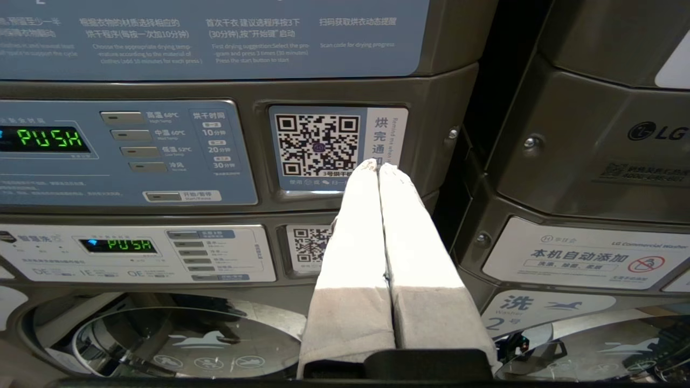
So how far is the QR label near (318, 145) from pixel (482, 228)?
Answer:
roughly 217 mm
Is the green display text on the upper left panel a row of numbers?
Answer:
No, it isn't
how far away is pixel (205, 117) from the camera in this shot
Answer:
roughly 242 mm
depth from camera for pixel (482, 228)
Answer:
roughly 386 mm
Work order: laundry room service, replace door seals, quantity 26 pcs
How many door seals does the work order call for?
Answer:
26 pcs
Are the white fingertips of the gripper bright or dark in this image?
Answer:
Very bright
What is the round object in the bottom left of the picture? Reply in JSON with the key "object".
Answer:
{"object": "washing machine door"}
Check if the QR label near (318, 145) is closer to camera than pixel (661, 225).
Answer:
yes
